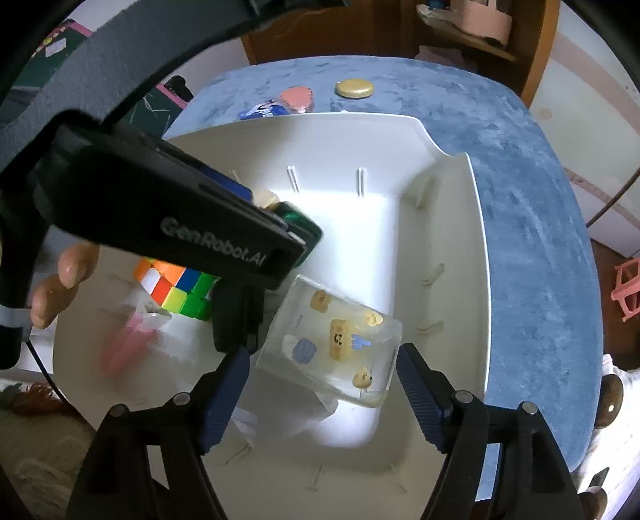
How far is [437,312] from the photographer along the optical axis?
149 mm

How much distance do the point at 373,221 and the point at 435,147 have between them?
83 mm

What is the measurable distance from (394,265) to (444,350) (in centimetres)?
8.2

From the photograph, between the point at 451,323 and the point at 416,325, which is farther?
the point at 416,325

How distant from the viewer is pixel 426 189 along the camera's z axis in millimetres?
174

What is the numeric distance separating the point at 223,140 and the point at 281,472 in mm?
255

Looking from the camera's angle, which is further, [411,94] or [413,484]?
[411,94]

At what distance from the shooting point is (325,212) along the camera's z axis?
21.0cm

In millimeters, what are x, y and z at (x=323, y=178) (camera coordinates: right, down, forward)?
(-1, -89, 198)

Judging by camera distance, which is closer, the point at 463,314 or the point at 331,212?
the point at 463,314

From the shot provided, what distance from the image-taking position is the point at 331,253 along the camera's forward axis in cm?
19.7

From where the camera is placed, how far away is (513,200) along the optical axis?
0.19 meters

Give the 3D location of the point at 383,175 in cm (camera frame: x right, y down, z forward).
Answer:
(4.8, -8.7, 18.2)

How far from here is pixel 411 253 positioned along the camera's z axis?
0.616ft

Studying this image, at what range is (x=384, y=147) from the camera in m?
0.15

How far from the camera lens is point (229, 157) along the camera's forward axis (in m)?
0.18

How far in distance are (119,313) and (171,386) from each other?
0.352ft

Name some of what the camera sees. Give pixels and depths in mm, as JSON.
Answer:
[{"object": "blurred pink tube", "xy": [127, 343], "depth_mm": 175}, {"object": "bin floor", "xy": [439, 223], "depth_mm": 159}]
